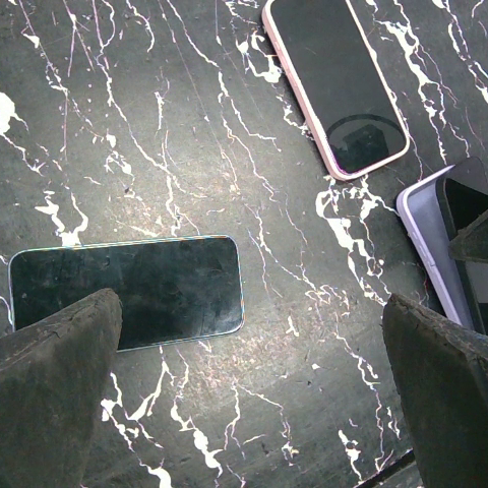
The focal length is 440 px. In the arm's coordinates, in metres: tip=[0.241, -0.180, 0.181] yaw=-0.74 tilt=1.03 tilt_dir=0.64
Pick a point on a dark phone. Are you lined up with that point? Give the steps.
Dark phone: pixel (174, 279)
Going straight down, the gripper lands at: (184, 301)
Gap right in the image ≈ -0.008 m
Gap up in the image ≈ 0.016 m
Image right, in the arm's axes = (cos(yaw), sin(yaw)) = (cos(-0.74), sin(-0.74)) = (0.738, -0.674)
Image up, in the arm's axes = (-sin(yaw), cos(yaw)) = (0.674, 0.738)
Move = gap right × image right + gap up × image up = -0.008 × (0.738, -0.674) + 0.016 × (0.674, 0.738) = (0.005, 0.017) m
New position = tip + move = (0.241, -0.180) + (0.005, 0.017) = (0.246, -0.163) m
Distance to move = √(0.005² + 0.017²) = 0.018 m
Lined up (within 0.02 m)? 0.018 < 0.02, so yes
